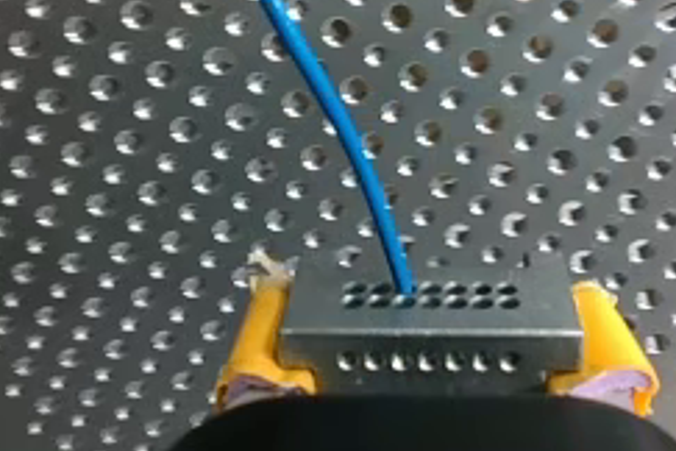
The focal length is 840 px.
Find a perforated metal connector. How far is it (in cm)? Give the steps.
Position in the image: (477, 335)
Edges: (282, 329), (580, 329)
Size in pixels = 580 - 282 = 298 px
Real size ≈ 4.0 cm
Depth = focal length · real size / size in pixels = 840 · 4.0 / 298 = 11.3 cm
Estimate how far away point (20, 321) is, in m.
0.323
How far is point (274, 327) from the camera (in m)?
0.122
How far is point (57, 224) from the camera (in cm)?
30.3
